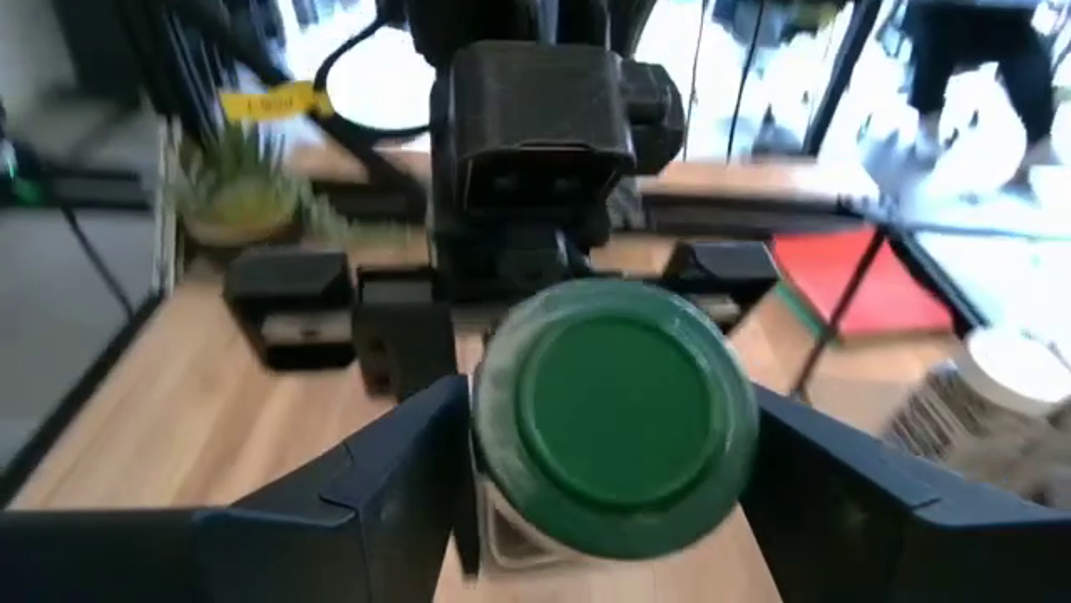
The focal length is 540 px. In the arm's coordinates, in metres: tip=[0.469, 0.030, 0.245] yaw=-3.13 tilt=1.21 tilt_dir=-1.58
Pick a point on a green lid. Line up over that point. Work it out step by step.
Green lid: pixel (611, 411)
Spot straight below the gripper: (596, 396)
Gap right in the image ≈ -0.002 m
Gap up in the image ≈ -0.020 m
Image right, in the arm's axes = (cos(yaw), sin(yaw)) = (cos(-3.13), sin(-3.13)) = (-1.000, -0.012)
Image up, in the arm's axes = (-sin(yaw), cos(yaw)) = (0.012, -1.000)
Move = gap right × image right + gap up × image up = -0.002 × (-1.000, -0.012) + (-0.020) × (0.012, -1.000) = (0.002, 0.020) m
Goal = tip + move = (0.469, 0.030) + (0.002, 0.020) = (0.471, 0.050) m
Length of the move = √(0.002² + 0.020²) = 0.02010 m
Lined up before the move (within 0.02 m)? 0.02010 ≥ 0.02, so no
